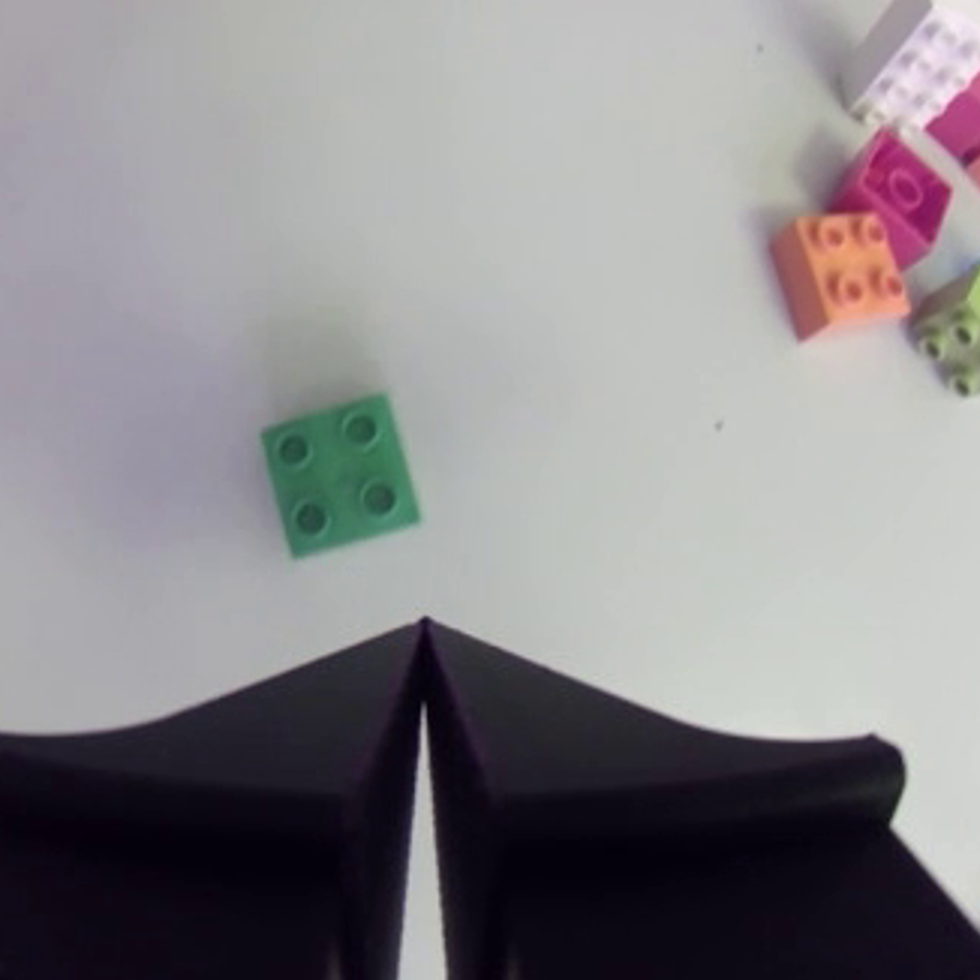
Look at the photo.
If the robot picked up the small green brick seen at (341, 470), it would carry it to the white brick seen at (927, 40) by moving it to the right in the frame.
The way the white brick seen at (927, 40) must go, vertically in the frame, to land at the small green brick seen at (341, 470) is down.
